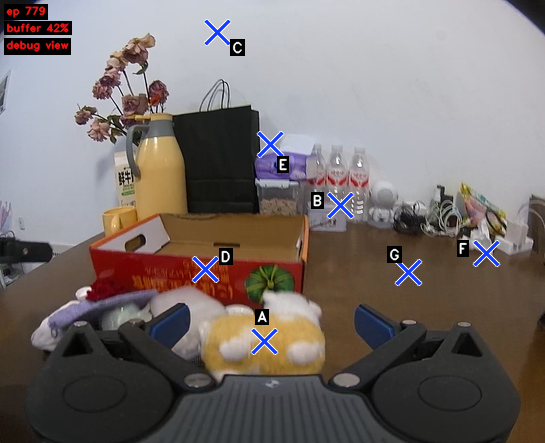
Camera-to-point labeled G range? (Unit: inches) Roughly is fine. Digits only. 16
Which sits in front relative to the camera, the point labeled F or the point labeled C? point labeled F
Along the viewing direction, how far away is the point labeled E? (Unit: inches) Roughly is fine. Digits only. 28
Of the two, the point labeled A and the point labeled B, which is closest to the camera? point labeled A
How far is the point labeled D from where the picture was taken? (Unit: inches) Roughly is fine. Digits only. 12
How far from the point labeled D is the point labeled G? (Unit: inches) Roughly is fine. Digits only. 14
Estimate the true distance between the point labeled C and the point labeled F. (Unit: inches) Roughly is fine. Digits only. 41
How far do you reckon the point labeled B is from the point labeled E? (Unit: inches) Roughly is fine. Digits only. 11
